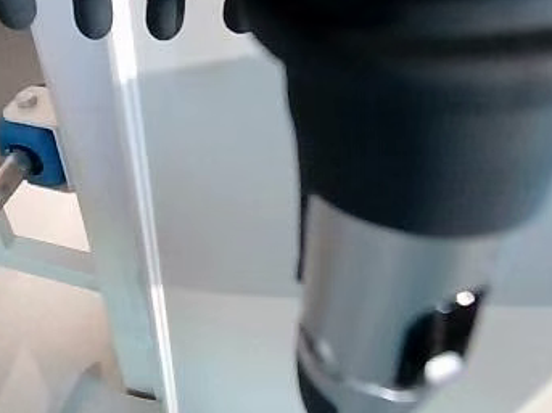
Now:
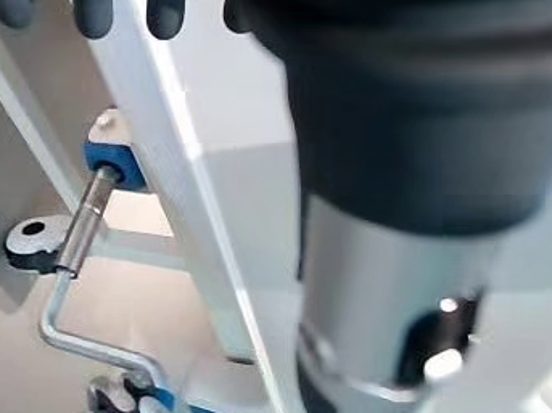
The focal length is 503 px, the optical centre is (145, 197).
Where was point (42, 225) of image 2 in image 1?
out of view
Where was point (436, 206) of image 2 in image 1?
on the gripper
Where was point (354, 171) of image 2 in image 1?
on the gripper
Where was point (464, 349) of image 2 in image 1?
on the gripper
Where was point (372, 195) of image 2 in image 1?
on the gripper
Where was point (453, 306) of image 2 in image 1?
on the gripper
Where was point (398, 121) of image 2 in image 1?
on the gripper
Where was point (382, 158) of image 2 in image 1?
on the gripper
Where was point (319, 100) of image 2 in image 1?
on the gripper
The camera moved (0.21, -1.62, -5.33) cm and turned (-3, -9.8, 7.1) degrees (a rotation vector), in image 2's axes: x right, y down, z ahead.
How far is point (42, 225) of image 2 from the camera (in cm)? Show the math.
Match in image 1: out of view, so can't triangulate
Depth by eye ≈ 76.1 cm
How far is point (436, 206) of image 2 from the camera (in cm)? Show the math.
Match in image 1: it moves with the camera, so can't triangulate
Depth by eye ≈ 6.3 cm
